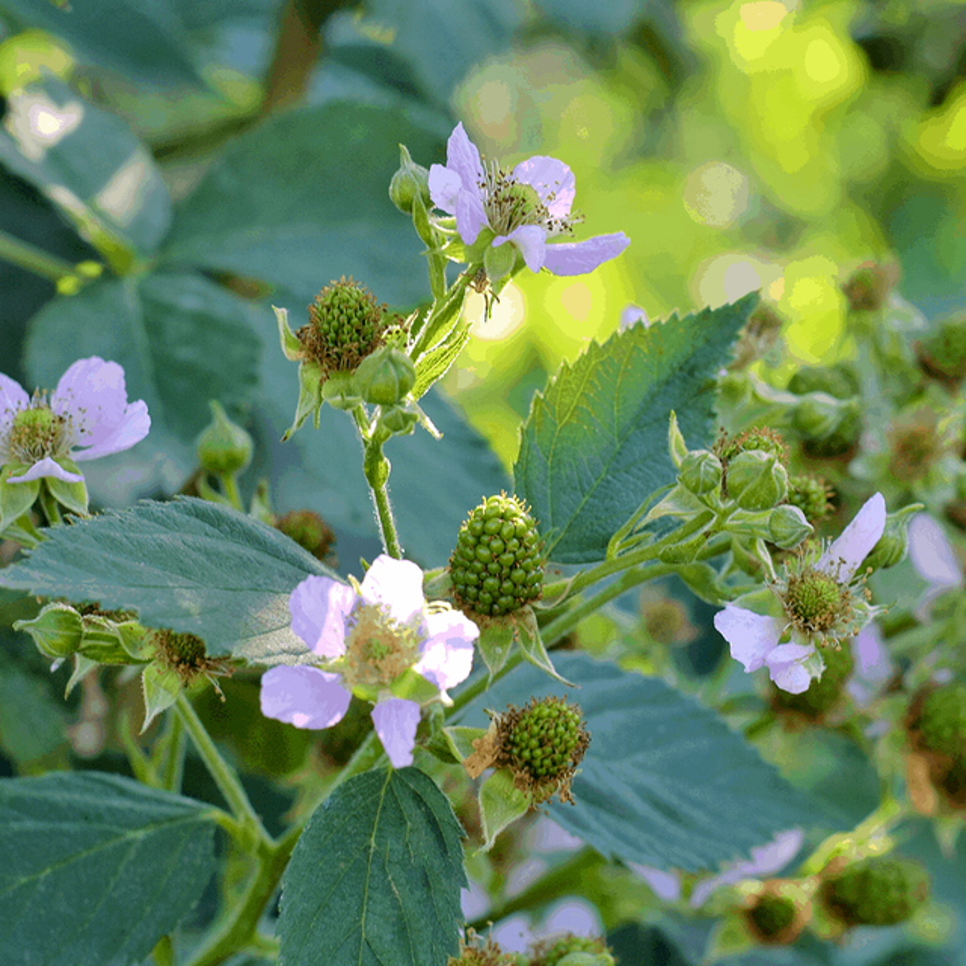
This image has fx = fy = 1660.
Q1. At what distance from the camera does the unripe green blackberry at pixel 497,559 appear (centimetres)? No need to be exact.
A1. 23 centimetres

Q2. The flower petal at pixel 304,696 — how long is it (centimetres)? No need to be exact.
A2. 1 centimetre

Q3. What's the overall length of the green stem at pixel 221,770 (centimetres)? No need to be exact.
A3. 3 centimetres

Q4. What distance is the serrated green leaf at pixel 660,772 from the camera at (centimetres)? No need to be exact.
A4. 29 centimetres

